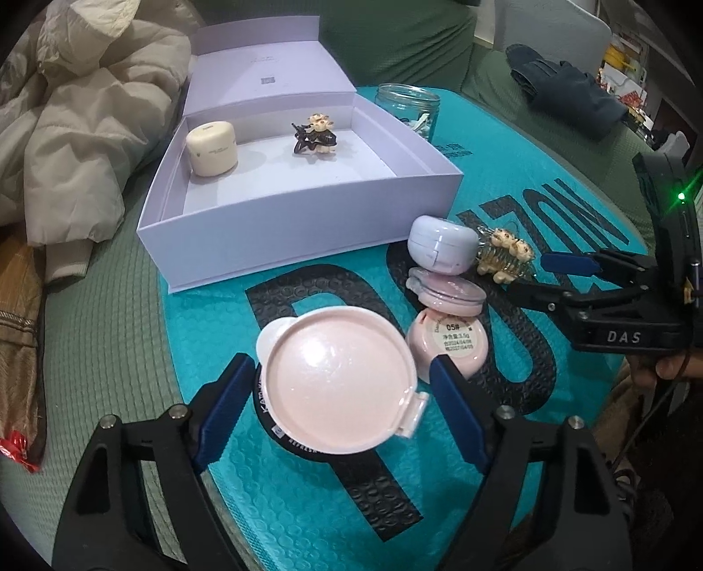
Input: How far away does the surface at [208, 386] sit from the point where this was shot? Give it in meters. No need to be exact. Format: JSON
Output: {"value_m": 0.08}
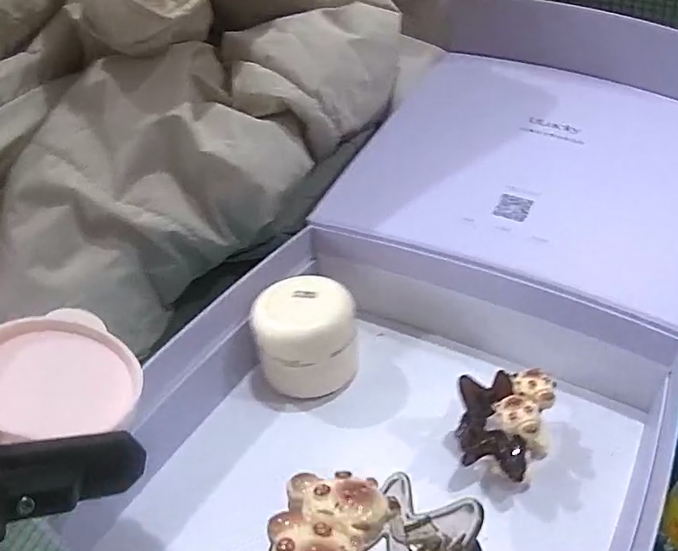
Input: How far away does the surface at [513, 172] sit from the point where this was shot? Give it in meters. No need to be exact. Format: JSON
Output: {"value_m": 0.30}
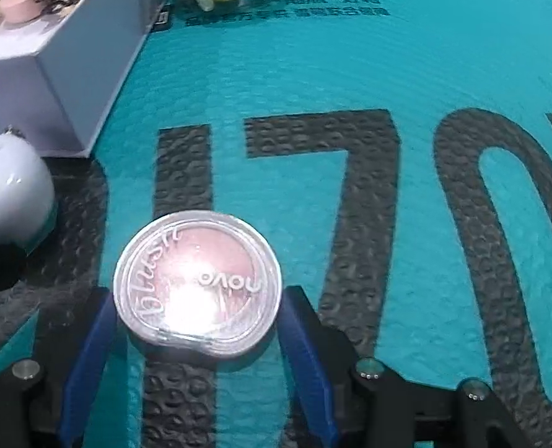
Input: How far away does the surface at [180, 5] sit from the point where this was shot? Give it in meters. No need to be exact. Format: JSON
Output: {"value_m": 0.22}
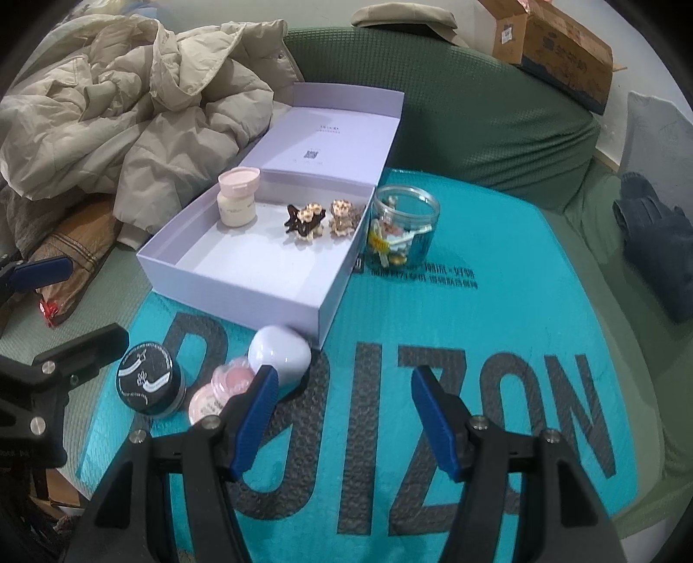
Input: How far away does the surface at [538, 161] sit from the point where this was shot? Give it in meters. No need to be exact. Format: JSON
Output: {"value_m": 0.45}
